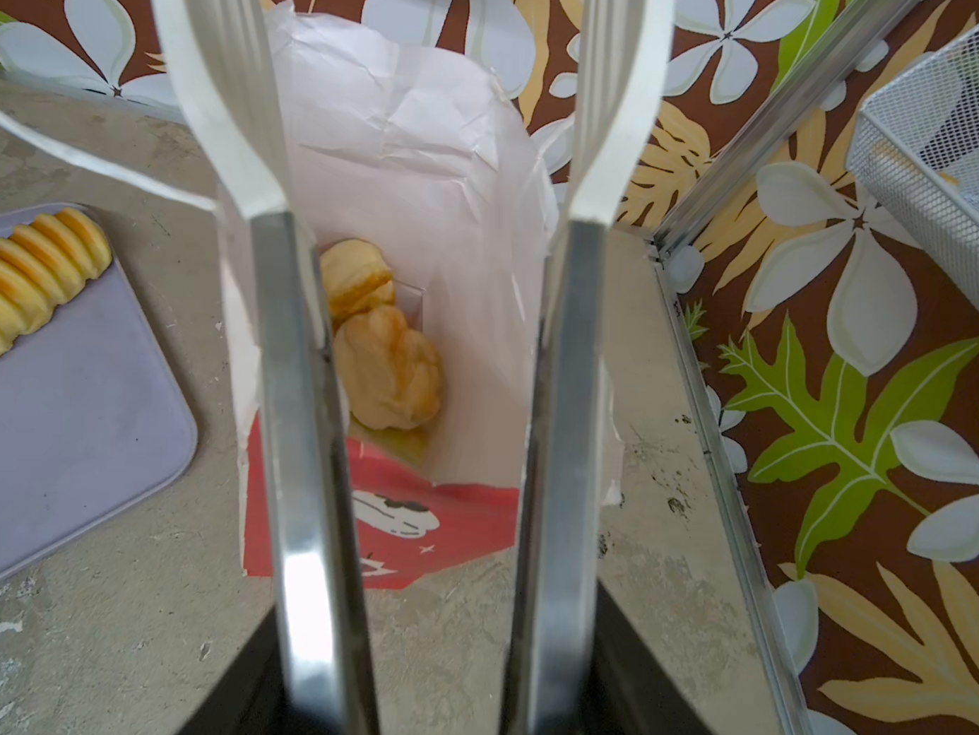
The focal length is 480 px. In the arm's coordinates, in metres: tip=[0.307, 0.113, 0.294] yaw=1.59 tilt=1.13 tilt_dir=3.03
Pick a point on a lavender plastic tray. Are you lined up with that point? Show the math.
Lavender plastic tray: at (63, 430)
Spot straight below the gripper: (333, 663)
Error right in the picture ≈ -0.208 m
Error up in the picture ≈ 0.124 m
Picture right, in the arm's axes = (cos(yaw), sin(yaw)) = (cos(1.59), sin(1.59)) = (-0.019, 1.000)
Picture up, in the arm's axes = (-sin(yaw), cos(yaw)) = (-1.000, -0.019)
Move = error right × picture right + error up × picture up = -0.208 × (-0.019, 1.000) + 0.124 × (-1.000, -0.019) = (-0.120, -0.210) m
Goal = tip + move = (0.307, 0.113) + (-0.120, -0.210) = (0.187, -0.097) m
Length of the move = √((-0.120)² + (-0.210)²) = 0.242 m
Lined up (within 0.02 m)? 0.242 ≥ 0.02, so no
